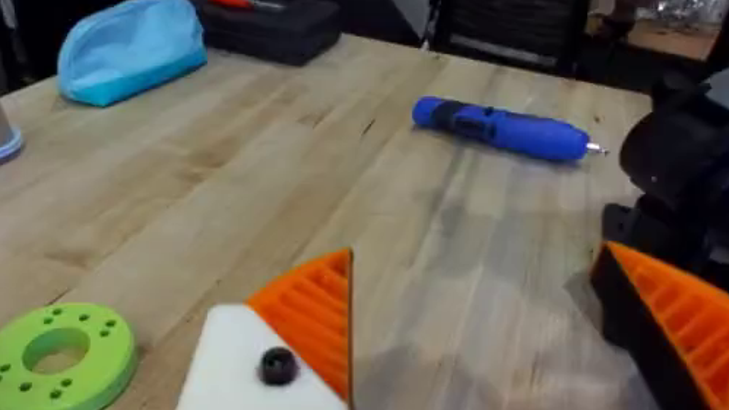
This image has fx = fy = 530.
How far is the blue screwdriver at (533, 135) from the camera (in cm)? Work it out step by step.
Actual size: about 23.7 cm
Edges: (413, 109), (607, 152)
Size in pixels = sqrt((607 - 413)^2 + (152 - 109)^2) = 199 px
Distance = focal length * actual size / size in pixels = 530 * 23.7 / 199 = 63.1 cm
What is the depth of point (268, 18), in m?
0.78
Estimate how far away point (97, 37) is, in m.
0.62
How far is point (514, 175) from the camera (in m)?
0.59
